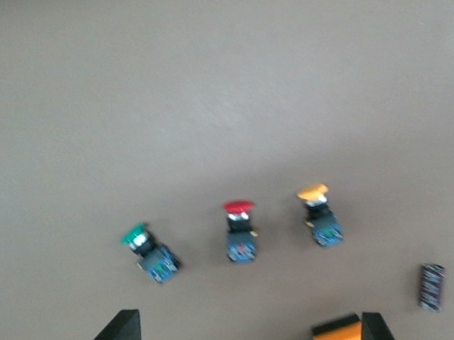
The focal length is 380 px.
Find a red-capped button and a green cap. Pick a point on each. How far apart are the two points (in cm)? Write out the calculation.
Red-capped button: pixel (236, 207), depth ≈ 49.6 cm
Green cap: pixel (139, 227), depth ≈ 49.5 cm
Offset in the image plane ≈ 13.1 cm
Depth offset = 49.6 - 49.5 = 0.1 cm
Distance = √(offset in the image plane² + depth offset²) = √(13.1² + 0.1²) = 13.1 cm
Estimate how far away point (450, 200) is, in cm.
54.1
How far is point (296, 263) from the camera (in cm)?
53.4
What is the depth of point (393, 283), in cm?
54.9
